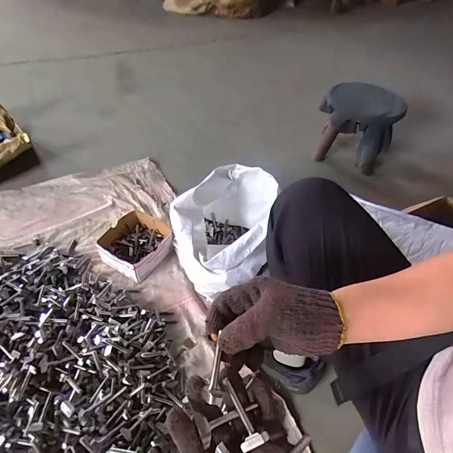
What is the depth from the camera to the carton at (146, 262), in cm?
82.7
